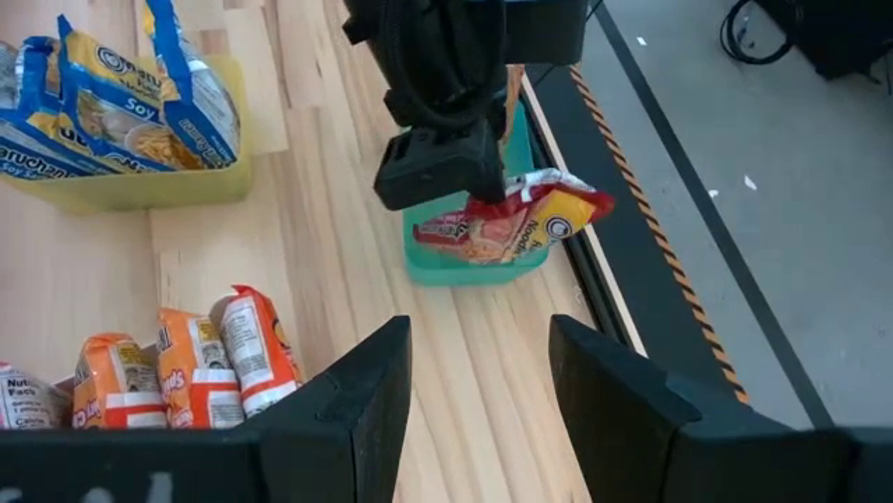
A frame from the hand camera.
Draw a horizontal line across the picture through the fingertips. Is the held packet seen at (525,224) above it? Yes.
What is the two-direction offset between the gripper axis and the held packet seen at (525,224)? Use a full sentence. To line the gripper up with the held packet seen at (525,224) in its own frame, it should move 4.7 cm to the right and 3.9 cm down.
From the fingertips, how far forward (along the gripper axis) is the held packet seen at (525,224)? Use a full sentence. Only counting the approach direction, the held packet seen at (525,224) is forward of the fingertip plane by 21.9 cm.
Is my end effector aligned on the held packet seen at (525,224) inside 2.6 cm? No.
